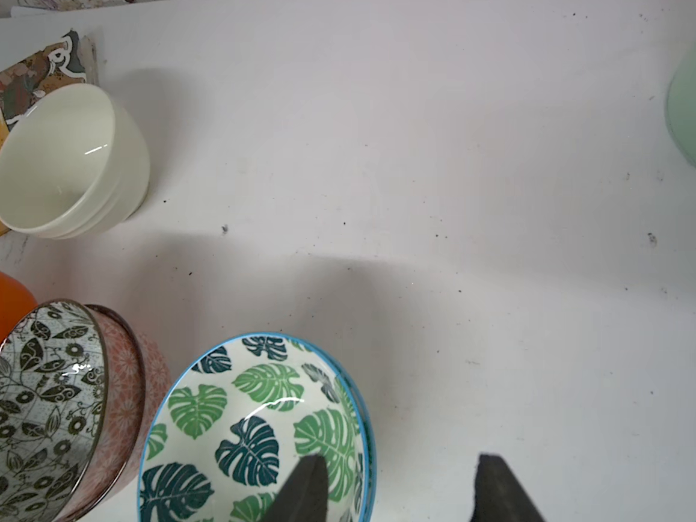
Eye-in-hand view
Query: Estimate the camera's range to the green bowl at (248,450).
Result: 9.8 in
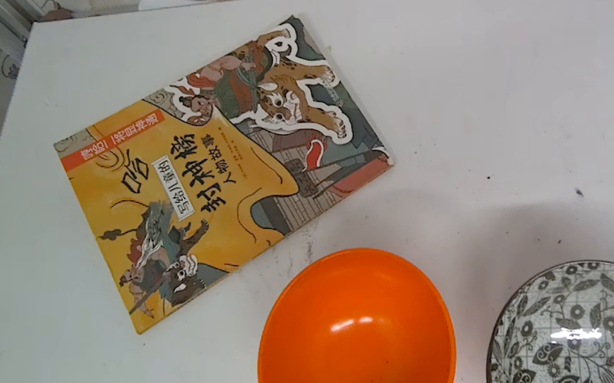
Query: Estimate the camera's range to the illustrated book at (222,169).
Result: 16.4 in
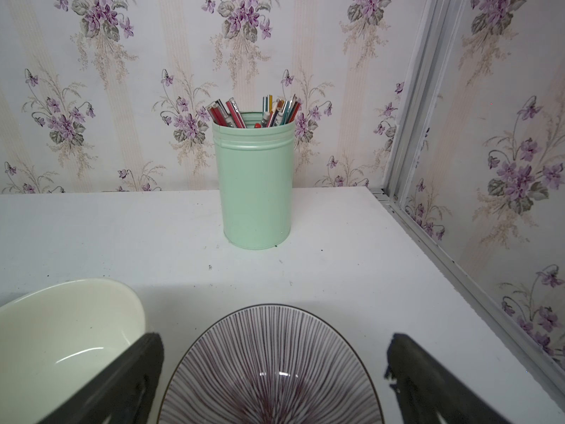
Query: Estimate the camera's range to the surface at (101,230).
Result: 14.0 in
